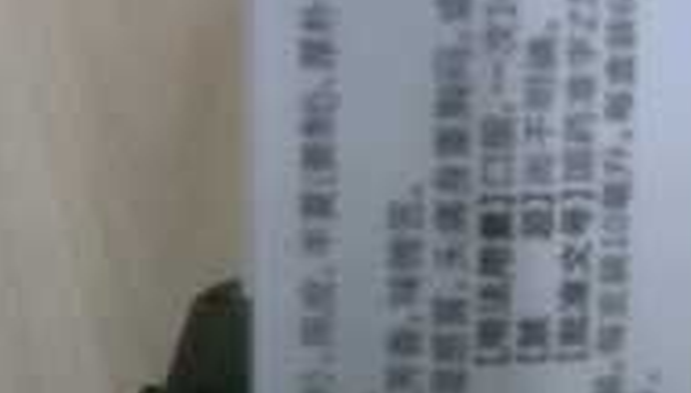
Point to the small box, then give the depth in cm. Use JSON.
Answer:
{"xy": [481, 271], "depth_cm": 5.9}

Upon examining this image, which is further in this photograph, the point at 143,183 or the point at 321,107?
the point at 143,183

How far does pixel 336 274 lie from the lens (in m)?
0.06

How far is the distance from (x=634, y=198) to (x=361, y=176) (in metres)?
0.02

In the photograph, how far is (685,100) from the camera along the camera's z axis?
60 millimetres

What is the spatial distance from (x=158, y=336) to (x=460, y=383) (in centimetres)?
9.0

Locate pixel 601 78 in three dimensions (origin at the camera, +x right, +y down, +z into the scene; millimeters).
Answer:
(18, -8, 59)

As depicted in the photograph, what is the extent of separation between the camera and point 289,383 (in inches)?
2.31

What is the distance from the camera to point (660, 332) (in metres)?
0.06

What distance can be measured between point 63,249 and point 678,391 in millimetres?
106

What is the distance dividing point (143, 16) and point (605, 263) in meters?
0.10

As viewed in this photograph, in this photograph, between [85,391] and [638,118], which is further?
[85,391]

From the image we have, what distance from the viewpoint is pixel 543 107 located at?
0.06 metres

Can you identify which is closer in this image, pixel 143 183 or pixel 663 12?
pixel 663 12

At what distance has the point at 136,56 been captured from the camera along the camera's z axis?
0.14 m

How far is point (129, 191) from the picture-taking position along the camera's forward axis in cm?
13.7

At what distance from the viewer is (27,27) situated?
135mm

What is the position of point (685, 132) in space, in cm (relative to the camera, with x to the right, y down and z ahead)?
(2.5, -0.4, 6.1)
